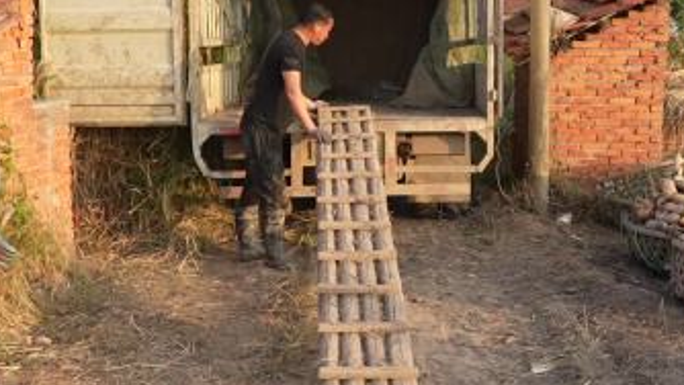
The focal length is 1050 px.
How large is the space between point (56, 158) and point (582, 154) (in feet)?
15.0

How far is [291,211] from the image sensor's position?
9052 mm

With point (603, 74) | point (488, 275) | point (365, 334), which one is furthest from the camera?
point (603, 74)

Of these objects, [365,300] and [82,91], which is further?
[82,91]

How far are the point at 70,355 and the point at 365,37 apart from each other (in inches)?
251

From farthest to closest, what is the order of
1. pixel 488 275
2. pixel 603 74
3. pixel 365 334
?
pixel 603 74 → pixel 488 275 → pixel 365 334

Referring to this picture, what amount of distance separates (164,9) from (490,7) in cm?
246

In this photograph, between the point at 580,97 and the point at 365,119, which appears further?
the point at 580,97

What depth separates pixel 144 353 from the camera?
581 cm

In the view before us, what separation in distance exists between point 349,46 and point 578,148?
307 cm

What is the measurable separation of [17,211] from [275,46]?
2.04 m

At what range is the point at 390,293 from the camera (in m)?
5.18

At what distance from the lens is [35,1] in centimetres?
806

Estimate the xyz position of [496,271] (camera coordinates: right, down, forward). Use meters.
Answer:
(1.13, 0.57, 7.61)

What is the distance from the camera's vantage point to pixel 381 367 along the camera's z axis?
4.53m

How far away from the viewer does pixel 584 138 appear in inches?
369

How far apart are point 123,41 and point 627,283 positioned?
4071 mm

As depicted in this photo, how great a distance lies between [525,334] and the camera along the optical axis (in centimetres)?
619

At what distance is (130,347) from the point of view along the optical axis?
590cm

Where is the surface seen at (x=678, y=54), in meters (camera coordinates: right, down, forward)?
(4.01, -1.64, 12.20)

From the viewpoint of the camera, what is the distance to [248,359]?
18.9 ft

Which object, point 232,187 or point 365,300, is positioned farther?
point 232,187

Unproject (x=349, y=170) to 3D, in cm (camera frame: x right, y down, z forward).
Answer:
(5, -15, 700)
